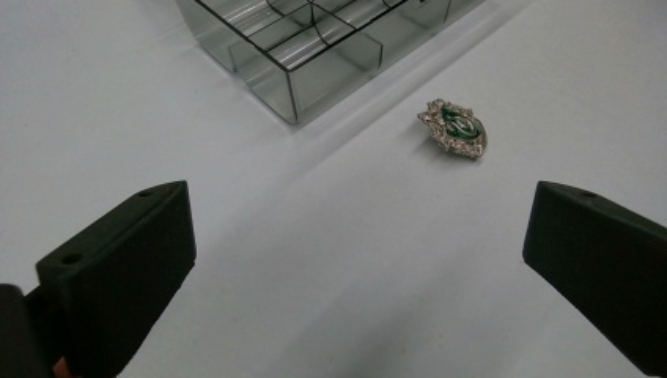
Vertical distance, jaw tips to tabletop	0.049 m
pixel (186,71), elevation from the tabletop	0.000 m
